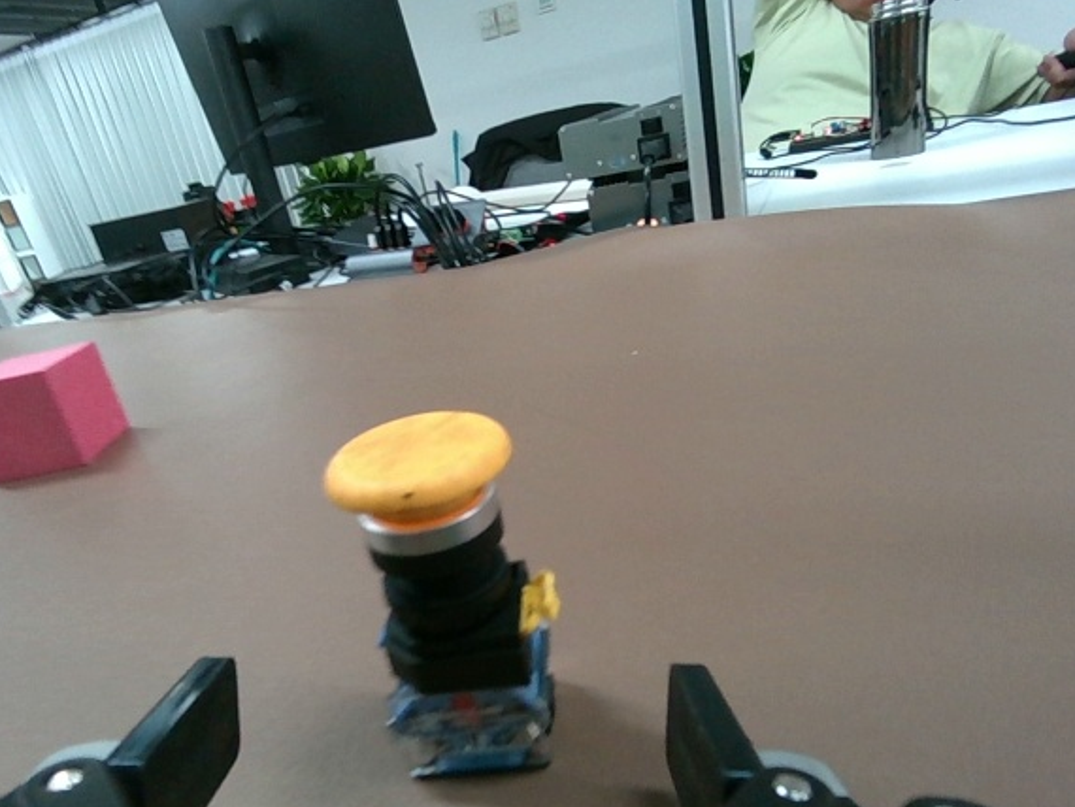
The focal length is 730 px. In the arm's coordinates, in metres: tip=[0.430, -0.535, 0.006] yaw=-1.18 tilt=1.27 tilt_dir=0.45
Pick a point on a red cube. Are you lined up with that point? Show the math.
Red cube: pixel (44, 411)
Going straight down, the gripper lands at: (454, 704)
Error right in the picture ≈ -0.241 m
Error up in the picture ≈ 0.250 m
Picture right, in the arm's axes = (cos(yaw), sin(yaw)) = (cos(-1.18), sin(-1.18)) = (0.381, -0.925)
Picture up, in the arm's axes = (-sin(yaw), cos(yaw)) = (0.925, 0.381)
Move = error right × picture right + error up × picture up = -0.241 × (0.381, -0.925) + 0.250 × (0.925, 0.381) = (0.139, 0.318) m
Goal = tip + move = (0.430, -0.535) + (0.139, 0.318) = (0.569, -0.217) m
Length of the move = √(0.139² + 0.318²) = 0.347 m
Lined up (within 0.02 m)? 0.347 ≥ 0.02, so no
